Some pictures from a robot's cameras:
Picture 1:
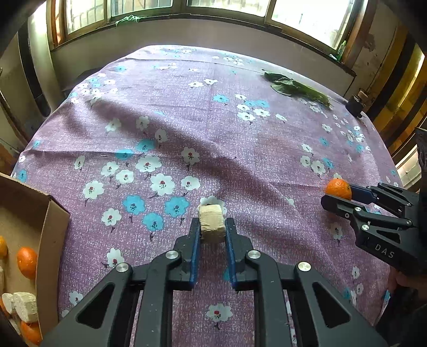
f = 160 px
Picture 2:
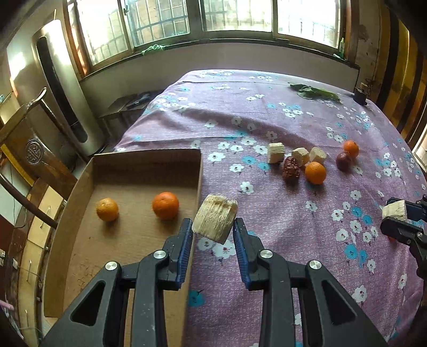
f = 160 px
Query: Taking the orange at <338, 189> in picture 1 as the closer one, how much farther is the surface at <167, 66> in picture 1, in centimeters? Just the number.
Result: 16.4
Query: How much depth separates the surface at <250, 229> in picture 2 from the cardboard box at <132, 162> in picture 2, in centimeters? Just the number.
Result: 5.1
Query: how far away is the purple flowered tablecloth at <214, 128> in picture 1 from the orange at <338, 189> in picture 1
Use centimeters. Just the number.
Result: 16.7
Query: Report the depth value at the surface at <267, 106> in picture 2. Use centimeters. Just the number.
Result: 36.4
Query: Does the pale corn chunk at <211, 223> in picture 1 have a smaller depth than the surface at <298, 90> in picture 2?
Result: Yes.
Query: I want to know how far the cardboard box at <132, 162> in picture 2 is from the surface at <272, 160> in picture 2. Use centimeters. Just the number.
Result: 21.9
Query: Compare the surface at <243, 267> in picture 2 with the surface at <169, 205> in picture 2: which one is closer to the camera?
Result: surface at <243, 267> in picture 2
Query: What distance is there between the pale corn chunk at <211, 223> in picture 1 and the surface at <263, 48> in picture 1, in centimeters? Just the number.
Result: 114.7
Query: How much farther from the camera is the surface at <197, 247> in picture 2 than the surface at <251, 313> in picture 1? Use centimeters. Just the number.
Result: 8.0
